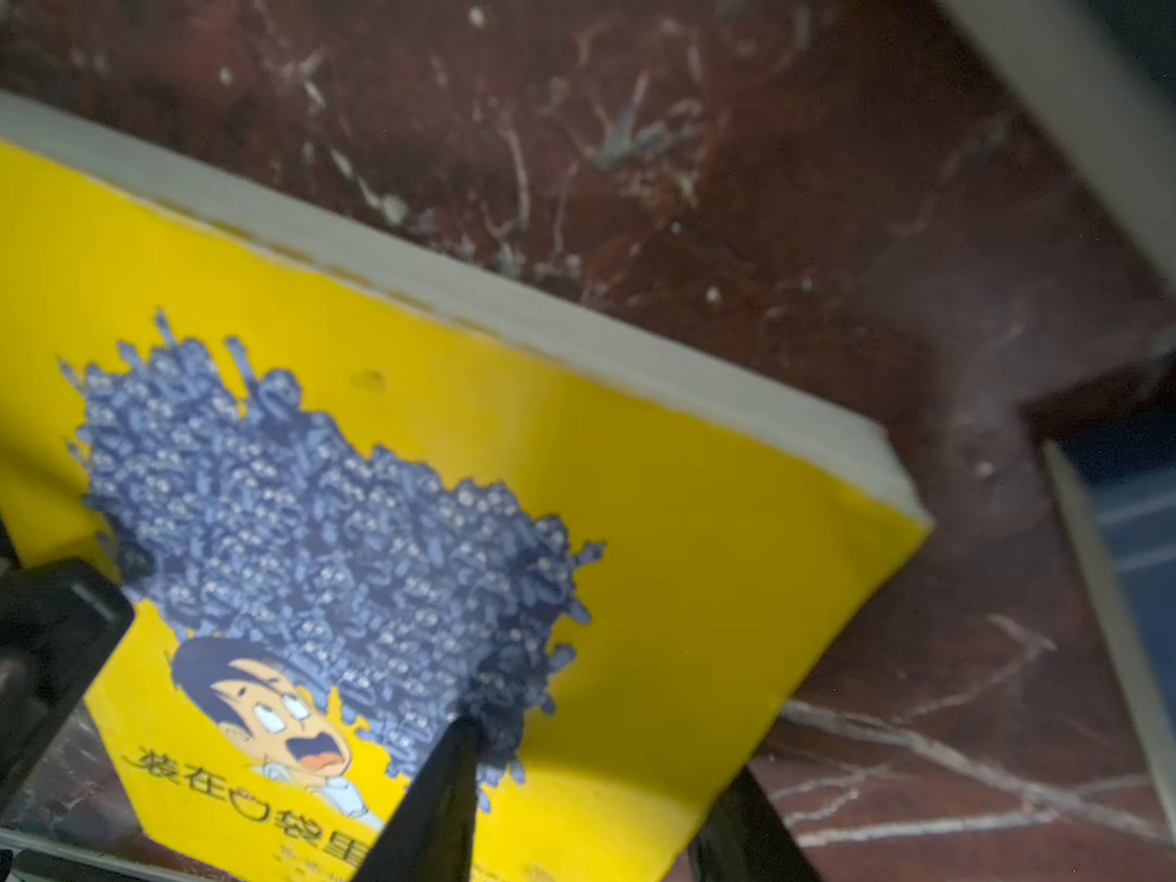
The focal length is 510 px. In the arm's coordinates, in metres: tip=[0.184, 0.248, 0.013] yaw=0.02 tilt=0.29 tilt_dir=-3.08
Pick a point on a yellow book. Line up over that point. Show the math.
Yellow book: at (651, 510)
Spot straight below the gripper: (580, 739)
Gap right in the image ≈ 0.011 m
Gap up in the image ≈ 0.055 m
Image right, in the arm's axes = (cos(yaw), sin(yaw)) = (cos(0.02), sin(0.02)) = (1.000, 0.020)
Image up, in the arm's axes = (-sin(yaw), cos(yaw)) = (-0.020, 1.000)
Move = gap right × image right + gap up × image up = 0.011 × (1.000, 0.020) + 0.055 × (-0.020, 1.000) = (0.010, 0.055) m
Target = tip + move = (0.184, 0.248) + (0.010, 0.055) = (0.194, 0.303) m
Distance to move = √(0.010² + 0.055²) = 0.056 m
Lined up before the move (within 0.02 m)? 0.056 ≥ 0.02, so no
